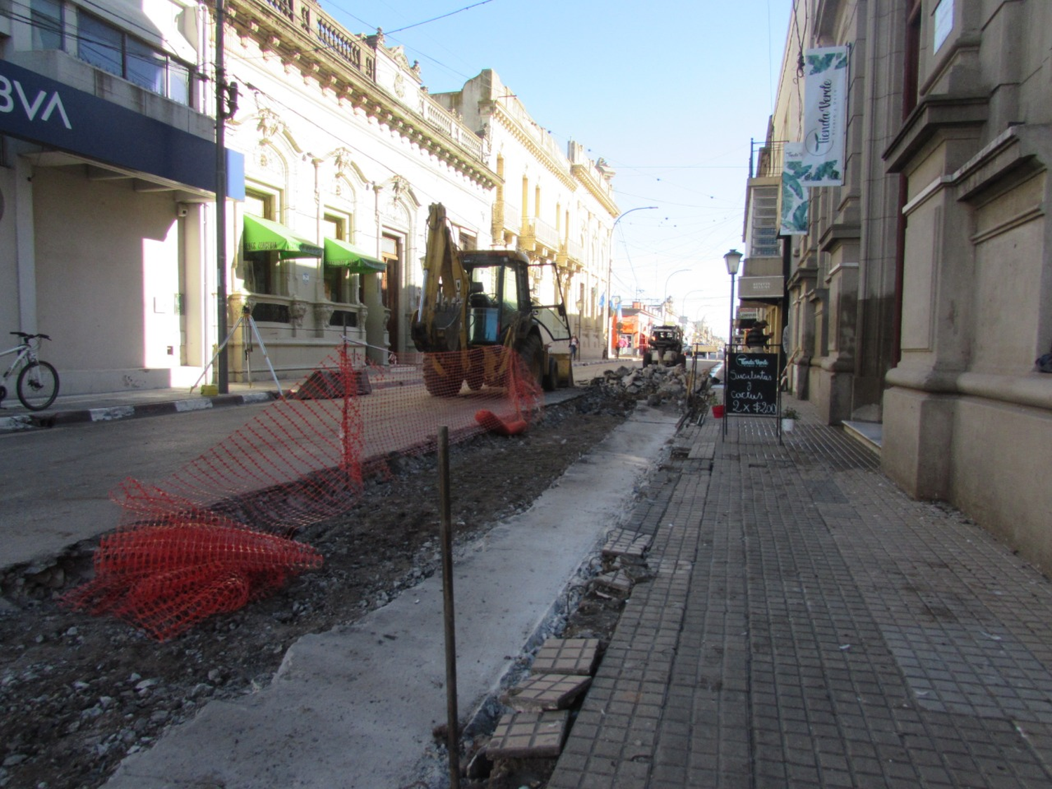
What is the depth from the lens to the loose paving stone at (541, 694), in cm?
250.8
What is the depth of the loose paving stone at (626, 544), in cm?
427.7
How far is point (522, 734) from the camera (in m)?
2.256
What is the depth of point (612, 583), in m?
3.641
